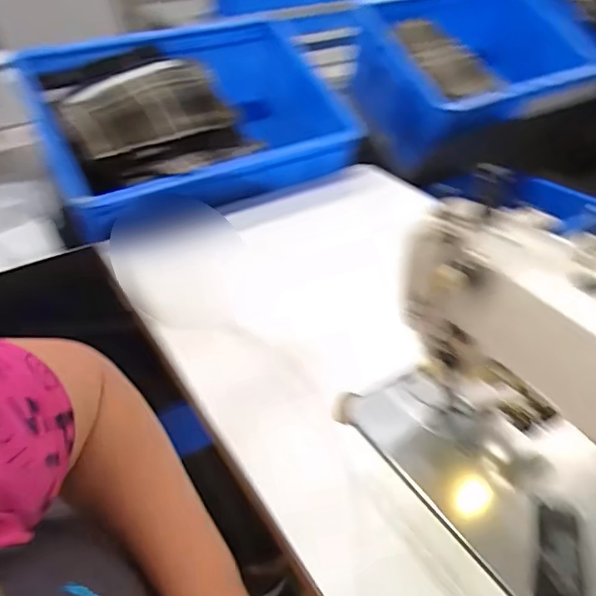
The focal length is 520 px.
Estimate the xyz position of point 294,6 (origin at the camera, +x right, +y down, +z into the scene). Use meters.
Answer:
(-0.009, -1.016, 1.882)

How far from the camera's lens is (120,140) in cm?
87.8

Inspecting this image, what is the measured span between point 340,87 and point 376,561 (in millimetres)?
1249

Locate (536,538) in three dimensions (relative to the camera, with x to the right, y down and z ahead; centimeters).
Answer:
(20.3, 20.5, 42.1)

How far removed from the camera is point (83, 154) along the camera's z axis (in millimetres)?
870

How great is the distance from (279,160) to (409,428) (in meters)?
0.59

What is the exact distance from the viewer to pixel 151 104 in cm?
90.7

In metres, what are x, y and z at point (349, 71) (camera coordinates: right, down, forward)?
(0.142, -0.614, 1.444)

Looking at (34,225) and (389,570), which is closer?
(389,570)

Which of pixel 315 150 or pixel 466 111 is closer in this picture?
pixel 315 150

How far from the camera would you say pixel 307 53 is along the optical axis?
4.516 feet

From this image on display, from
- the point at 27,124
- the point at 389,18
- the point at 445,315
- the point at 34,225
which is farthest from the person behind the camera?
the point at 389,18

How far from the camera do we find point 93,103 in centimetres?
89.3

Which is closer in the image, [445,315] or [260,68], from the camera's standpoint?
[445,315]

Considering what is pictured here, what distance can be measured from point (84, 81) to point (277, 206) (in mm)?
428

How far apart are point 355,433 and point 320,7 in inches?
68.51

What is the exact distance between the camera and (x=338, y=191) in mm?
971

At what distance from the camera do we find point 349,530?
1.497 ft

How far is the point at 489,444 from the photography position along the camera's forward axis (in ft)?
1.65

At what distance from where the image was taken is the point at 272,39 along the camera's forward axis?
3.805ft

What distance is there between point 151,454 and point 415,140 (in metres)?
1.06

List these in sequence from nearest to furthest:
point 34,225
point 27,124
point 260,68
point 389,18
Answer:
point 34,225 → point 27,124 → point 260,68 → point 389,18

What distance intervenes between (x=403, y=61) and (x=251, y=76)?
14.77 inches
